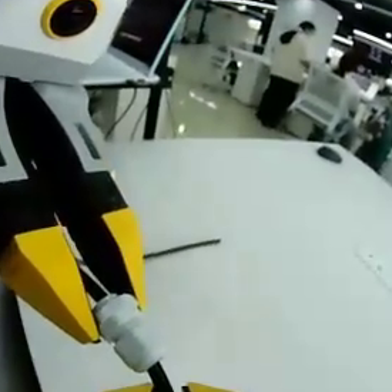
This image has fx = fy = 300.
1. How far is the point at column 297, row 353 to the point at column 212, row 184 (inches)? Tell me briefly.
About 14.0 inches apart.
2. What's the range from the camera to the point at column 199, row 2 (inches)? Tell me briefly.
Close to 200.5 inches.
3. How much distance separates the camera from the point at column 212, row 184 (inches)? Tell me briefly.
Close to 23.3 inches.
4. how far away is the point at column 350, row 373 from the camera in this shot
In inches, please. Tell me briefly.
12.2 inches, roughly.
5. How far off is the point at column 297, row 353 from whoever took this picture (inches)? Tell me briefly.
Maybe 12.6 inches.
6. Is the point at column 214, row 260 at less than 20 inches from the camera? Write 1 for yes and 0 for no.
1
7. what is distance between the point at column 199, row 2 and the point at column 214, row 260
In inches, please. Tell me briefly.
It comes to 241.0 inches.
